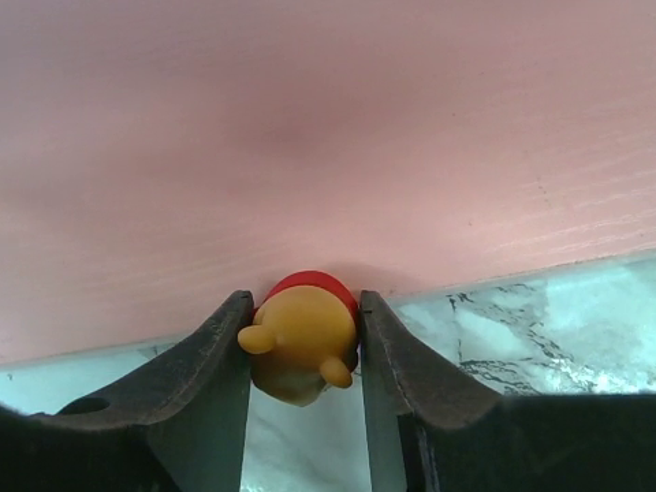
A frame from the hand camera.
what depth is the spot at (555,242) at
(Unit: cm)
14.7 centimeters

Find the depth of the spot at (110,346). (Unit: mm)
169 millimeters

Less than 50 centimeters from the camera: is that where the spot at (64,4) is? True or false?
True

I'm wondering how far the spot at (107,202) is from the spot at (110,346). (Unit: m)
0.047 meters

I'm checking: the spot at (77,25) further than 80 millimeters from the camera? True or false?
True

